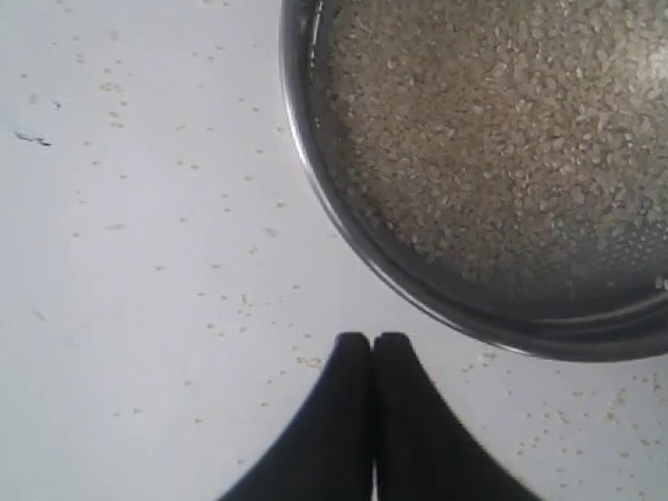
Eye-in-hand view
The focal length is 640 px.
Is the spot at pixel [442, 169] less than 11 centimetres away from where the picture was taken?
Answer: No.
distance camera the grains at pixel [534, 96]
Answer in a sentence.
Answer: The camera sees the grains at pixel [534, 96] at a depth of 24.6 centimetres.
Depth reading at the spot at pixel [509, 284]? Answer in a sentence.
Answer: The spot at pixel [509, 284] has a depth from the camera of 25.2 centimetres.
Estimate the camera's range to the spot at pixel [226, 366]. Answer in a sentence.
Answer: The range from the camera to the spot at pixel [226, 366] is 26.1 centimetres.
What's the length of the vector from the spot at pixel [509, 284] to the spot at pixel [86, 141]? Answer in a sentence.
Answer: The 3D distance between the spot at pixel [509, 284] and the spot at pixel [86, 141] comes to 17.6 centimetres.
